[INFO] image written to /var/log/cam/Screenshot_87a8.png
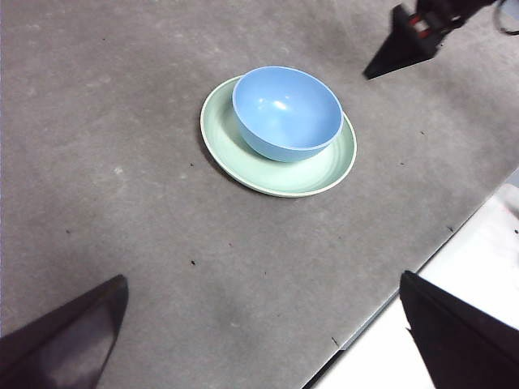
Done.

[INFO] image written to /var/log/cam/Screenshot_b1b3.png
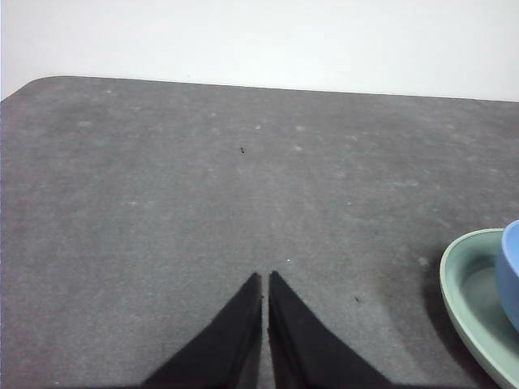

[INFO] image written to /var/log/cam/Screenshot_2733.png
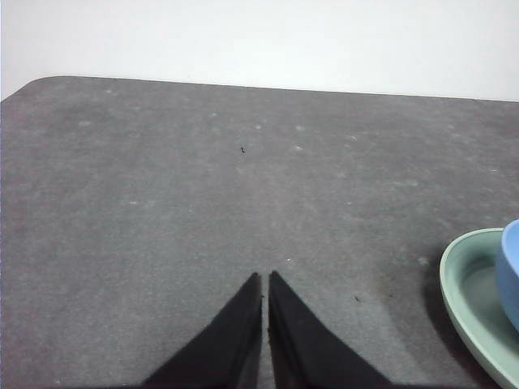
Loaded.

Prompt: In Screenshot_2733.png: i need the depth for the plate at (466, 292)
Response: Close to 11.6 in.

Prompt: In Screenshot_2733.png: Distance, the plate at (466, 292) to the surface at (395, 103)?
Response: Just about 19.8 in.

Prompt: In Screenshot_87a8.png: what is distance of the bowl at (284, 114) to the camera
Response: Depth: 19.5 in.

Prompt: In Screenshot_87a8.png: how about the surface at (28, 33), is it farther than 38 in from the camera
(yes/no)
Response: no

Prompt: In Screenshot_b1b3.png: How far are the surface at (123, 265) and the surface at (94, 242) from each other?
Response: Just about 1.6 in.

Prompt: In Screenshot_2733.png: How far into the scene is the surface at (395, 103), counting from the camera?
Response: I'd estimate 28.3 in.

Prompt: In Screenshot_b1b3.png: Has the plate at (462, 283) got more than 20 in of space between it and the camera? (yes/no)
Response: no

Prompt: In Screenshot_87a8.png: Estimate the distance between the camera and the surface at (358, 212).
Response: Looks like 17.6 in.

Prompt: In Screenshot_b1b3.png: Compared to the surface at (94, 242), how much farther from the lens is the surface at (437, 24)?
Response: The surface at (437, 24) is farther by 15.5 in.

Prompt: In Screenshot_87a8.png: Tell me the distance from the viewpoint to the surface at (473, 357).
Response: Roughly 3.3 in from the viewpoint.

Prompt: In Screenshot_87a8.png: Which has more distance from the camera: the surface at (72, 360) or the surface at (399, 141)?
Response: The surface at (399, 141) is the farther one.

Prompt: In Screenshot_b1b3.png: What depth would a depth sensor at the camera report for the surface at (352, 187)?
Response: About 16.7 in from the camera.

